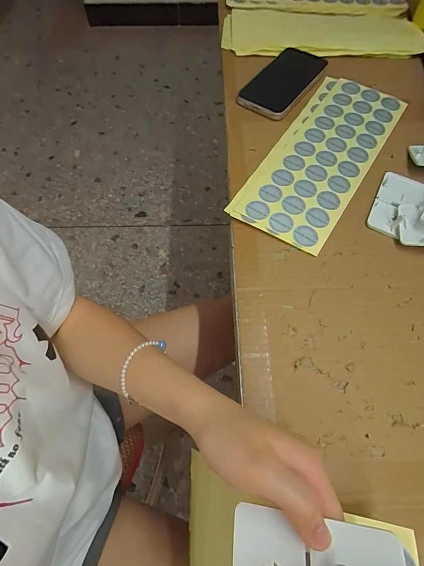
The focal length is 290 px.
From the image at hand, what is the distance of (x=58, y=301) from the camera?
0.276 m

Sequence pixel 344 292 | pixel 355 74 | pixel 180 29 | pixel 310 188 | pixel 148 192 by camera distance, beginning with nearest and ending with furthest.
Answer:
pixel 344 292 → pixel 310 188 → pixel 355 74 → pixel 148 192 → pixel 180 29

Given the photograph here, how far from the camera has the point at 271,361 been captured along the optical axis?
0.252m

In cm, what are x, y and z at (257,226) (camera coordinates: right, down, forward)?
(4.8, -5.9, 30.6)

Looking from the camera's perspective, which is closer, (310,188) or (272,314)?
(272,314)

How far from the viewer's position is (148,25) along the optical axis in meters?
1.701

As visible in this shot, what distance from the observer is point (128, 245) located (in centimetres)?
116.5

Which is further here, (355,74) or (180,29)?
(180,29)

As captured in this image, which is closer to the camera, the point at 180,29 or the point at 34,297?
the point at 34,297

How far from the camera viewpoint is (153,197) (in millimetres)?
1250

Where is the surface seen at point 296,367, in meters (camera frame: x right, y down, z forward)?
(0.072, 0.072, 0.248)

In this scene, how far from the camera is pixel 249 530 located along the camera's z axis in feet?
0.556

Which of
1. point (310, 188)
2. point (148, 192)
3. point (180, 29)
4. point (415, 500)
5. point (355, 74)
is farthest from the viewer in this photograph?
point (180, 29)

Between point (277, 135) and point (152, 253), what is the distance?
2.737 feet

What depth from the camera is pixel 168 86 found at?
1543 mm

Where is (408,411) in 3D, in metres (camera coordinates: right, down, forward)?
(0.158, 0.103, 0.232)

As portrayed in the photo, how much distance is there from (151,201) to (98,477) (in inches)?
42.48

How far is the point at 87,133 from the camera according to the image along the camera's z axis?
54.62 inches

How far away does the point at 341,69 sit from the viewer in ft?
1.410

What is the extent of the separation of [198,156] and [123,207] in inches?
16.52

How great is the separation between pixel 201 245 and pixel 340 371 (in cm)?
94.5

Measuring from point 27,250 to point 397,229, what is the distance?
0.352 meters

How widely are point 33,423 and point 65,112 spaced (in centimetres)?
167.8
